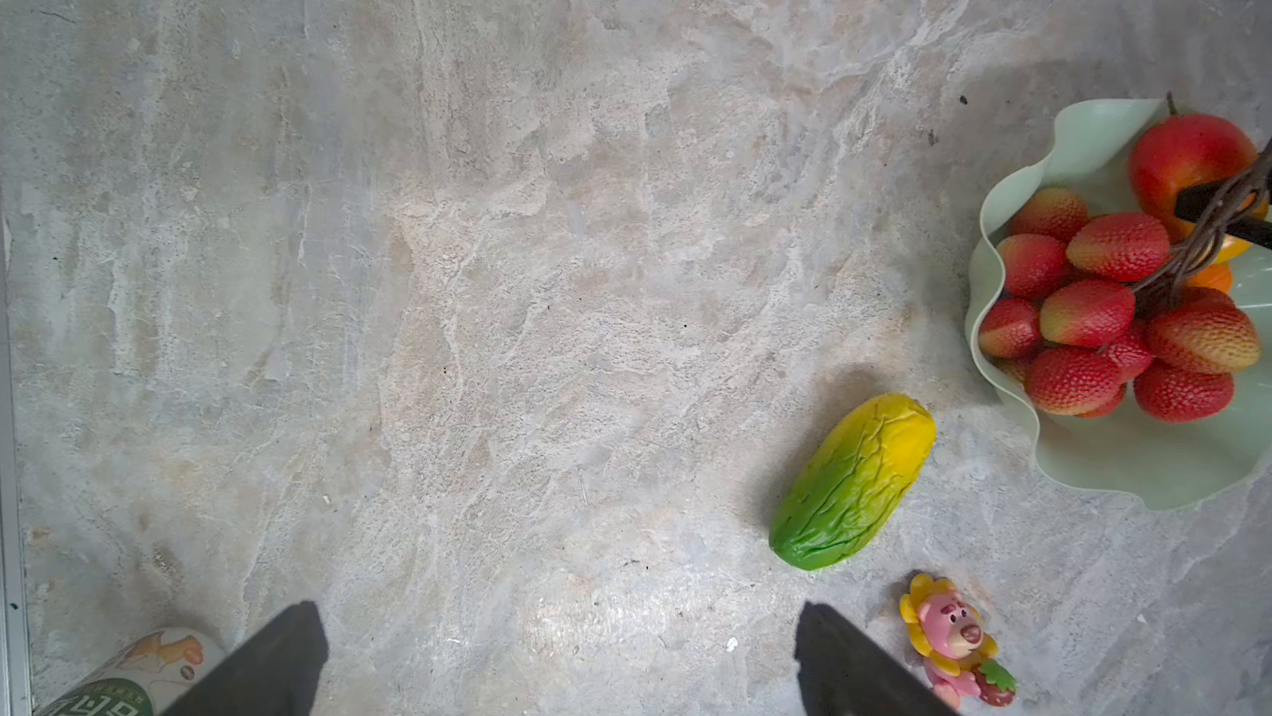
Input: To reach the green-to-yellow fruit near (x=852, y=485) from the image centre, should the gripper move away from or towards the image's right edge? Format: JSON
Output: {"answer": "towards"}
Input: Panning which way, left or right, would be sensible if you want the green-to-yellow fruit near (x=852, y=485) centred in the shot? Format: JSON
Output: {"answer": "right"}
